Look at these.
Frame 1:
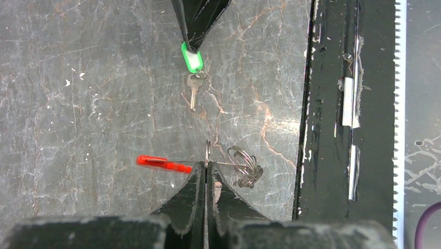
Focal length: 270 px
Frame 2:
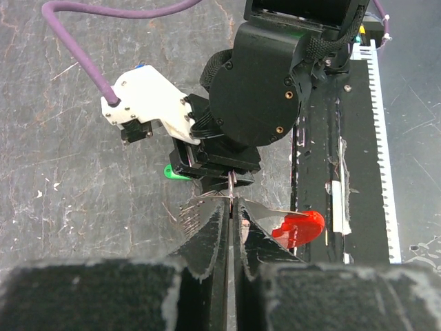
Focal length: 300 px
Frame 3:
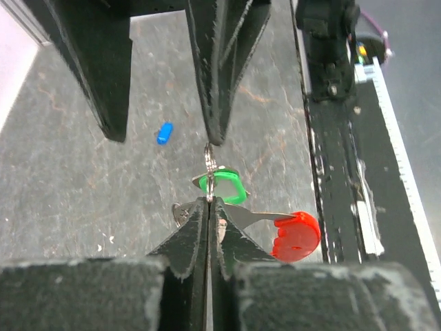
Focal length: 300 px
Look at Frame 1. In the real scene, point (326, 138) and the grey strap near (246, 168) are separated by 4.4in, point to point.
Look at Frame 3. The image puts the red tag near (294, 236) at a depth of 7.0in.
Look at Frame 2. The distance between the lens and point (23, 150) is 18.2in.
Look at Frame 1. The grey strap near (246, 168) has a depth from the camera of 14.0in.
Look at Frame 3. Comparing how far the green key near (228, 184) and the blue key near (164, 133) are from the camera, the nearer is the green key.
